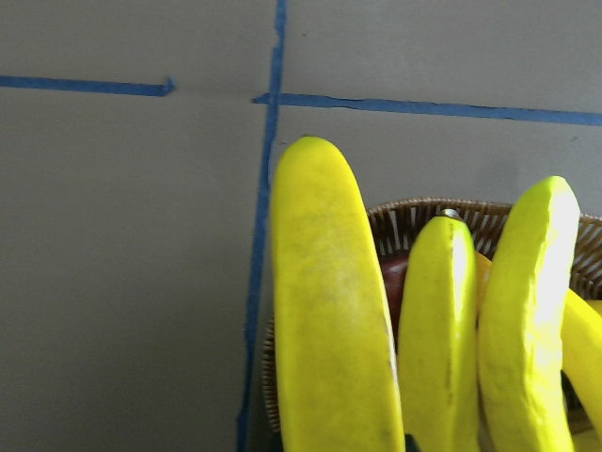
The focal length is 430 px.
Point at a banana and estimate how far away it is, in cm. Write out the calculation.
Pixel: (335, 355)
Edge pixels: (274, 301), (384, 291)
Apparent span = sqrt((384 - 274)^2 + (301 - 291)^2) = 110 px
Real span ≈ 3.5 cm
Distance from the camera = focal length * real span / apparent span = 430 * 3.5 / 110 = 13.7 cm
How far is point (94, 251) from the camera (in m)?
0.357
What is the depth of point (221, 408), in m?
0.336
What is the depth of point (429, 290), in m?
0.245
